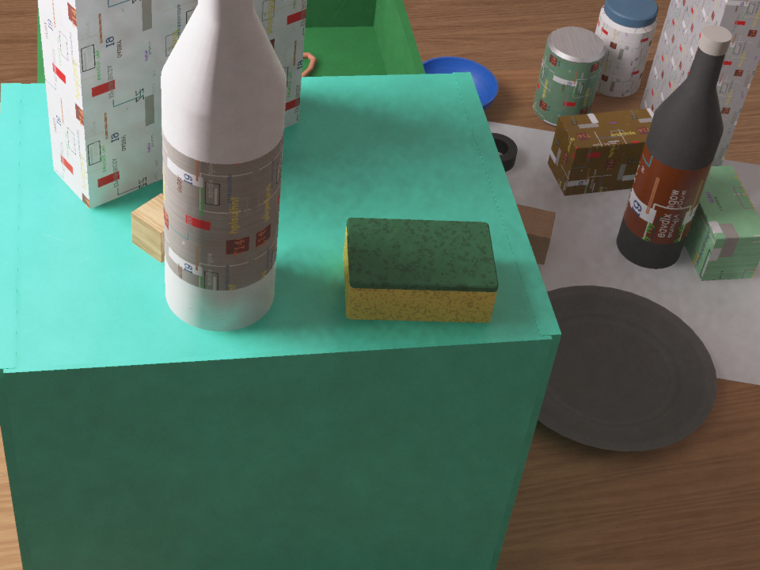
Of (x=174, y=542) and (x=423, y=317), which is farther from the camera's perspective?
(x=174, y=542)

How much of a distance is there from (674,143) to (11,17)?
1.97 m

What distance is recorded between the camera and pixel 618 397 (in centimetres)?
144.3

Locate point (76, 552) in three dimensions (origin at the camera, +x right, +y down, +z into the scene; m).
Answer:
(-0.233, 0.205, 1.057)

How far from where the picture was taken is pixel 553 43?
170.1 cm

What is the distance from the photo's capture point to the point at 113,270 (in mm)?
975

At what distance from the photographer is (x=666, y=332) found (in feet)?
4.94

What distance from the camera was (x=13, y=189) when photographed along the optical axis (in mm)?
1023

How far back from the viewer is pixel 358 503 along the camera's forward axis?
3.519ft

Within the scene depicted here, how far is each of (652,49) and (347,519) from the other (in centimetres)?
231.0

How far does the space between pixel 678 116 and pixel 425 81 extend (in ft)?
1.32

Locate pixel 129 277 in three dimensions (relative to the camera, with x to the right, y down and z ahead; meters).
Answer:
(-0.177, -0.005, 0.971)

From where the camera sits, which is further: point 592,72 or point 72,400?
point 592,72

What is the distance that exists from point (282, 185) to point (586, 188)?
694 mm

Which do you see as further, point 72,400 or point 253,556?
point 253,556

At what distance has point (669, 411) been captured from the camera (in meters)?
1.43

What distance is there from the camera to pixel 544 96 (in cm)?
174.0
